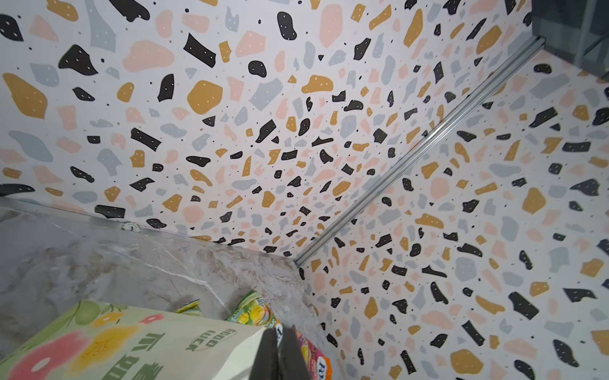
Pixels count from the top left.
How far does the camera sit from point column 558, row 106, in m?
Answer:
0.696 meters
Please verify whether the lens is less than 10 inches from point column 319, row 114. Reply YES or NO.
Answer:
NO
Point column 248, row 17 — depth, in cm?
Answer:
40.9 centimeters
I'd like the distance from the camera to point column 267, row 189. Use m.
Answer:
0.676 meters
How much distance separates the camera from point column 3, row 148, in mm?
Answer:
354 millimeters
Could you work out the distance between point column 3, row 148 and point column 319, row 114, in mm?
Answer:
579 millimeters
